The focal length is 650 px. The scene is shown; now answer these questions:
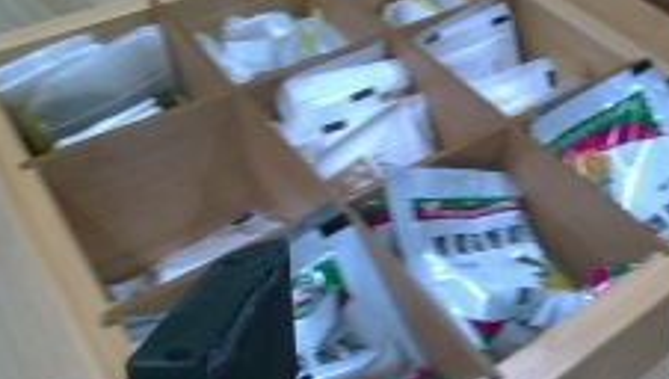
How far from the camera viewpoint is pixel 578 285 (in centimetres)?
21.7

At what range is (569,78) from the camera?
275mm

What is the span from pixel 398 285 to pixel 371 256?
0.012m

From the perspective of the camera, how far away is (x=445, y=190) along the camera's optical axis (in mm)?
203

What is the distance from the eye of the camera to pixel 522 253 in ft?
0.675

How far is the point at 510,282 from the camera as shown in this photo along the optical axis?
0.187 metres

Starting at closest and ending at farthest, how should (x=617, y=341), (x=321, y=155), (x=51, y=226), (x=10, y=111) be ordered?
(x=617, y=341) → (x=51, y=226) → (x=321, y=155) → (x=10, y=111)

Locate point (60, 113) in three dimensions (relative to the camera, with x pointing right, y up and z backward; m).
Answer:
(-0.102, 0.028, -0.264)

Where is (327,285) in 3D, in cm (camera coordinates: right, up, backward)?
(-0.1, -2.7, -18.2)

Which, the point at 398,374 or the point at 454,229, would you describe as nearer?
the point at 398,374

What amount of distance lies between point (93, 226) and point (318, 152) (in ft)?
0.269

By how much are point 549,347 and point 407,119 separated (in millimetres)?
119

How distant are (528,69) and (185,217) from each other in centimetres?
15.9

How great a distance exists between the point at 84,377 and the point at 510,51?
8.52 inches

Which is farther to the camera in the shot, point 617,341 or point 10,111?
point 10,111

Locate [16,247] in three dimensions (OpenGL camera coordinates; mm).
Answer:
(-131, -25, -290)

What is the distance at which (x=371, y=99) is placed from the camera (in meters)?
0.249

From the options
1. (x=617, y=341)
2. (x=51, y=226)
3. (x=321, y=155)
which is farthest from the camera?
(x=321, y=155)

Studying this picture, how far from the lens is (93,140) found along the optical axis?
0.723 feet

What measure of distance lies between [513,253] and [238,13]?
169 millimetres

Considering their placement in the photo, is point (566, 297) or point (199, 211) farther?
point (199, 211)

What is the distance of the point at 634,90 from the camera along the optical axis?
0.236 m

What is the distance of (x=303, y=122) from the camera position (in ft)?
0.785
